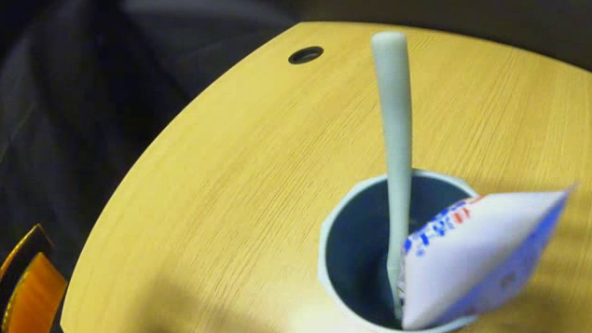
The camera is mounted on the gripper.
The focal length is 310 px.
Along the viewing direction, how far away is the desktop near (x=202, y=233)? 28.9 cm
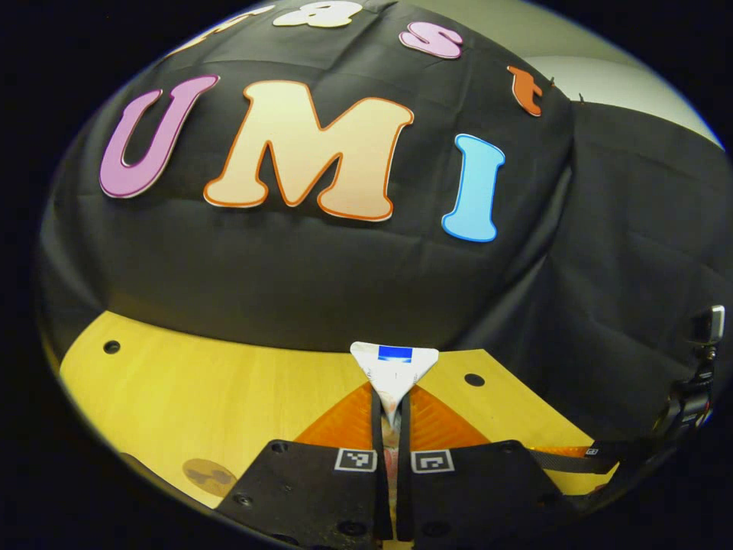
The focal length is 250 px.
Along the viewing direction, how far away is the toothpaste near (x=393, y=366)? 12.9 cm
